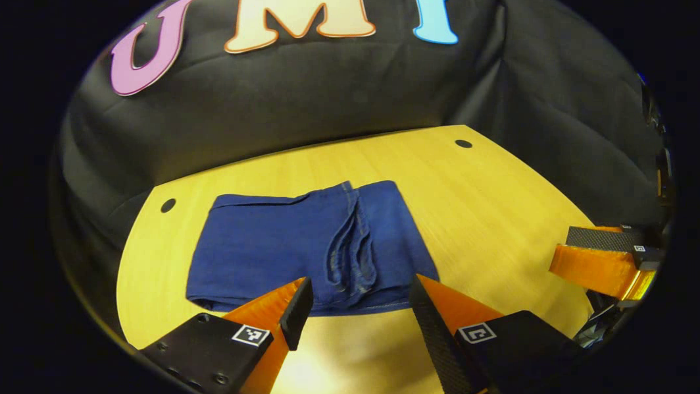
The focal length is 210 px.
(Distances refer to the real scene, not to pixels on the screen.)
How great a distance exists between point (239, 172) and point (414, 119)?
0.47 meters

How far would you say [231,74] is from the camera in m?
0.32

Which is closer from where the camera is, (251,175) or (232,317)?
(232,317)

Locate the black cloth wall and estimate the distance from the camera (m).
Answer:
(308, 107), 0.425 m

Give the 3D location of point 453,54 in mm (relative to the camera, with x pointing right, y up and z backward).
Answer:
(270, 433, -386)

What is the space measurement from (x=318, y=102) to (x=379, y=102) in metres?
0.15

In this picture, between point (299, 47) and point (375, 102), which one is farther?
point (375, 102)

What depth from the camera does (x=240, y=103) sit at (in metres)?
0.37

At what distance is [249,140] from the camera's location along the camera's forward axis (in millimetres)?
449

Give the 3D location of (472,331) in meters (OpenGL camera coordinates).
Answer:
(0.050, -0.064, -0.060)

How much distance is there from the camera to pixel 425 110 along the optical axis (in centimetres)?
50.0

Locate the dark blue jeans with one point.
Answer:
(308, 244)

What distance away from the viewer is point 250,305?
0.10 meters

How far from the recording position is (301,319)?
0.356ft

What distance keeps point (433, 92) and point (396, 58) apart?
5.99 inches

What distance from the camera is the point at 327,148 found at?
19.43 inches

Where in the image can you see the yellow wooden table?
(506, 197)

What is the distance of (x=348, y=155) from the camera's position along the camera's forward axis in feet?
1.51

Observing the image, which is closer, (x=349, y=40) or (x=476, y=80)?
(x=349, y=40)

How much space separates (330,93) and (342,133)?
0.397 feet
